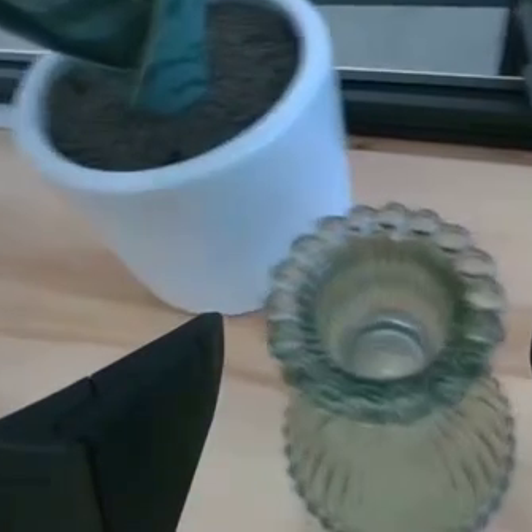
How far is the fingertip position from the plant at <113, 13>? Roughly 8.8 cm.
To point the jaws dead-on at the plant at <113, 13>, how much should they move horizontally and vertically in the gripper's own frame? 5.6 cm to the left; 6.4 cm up.
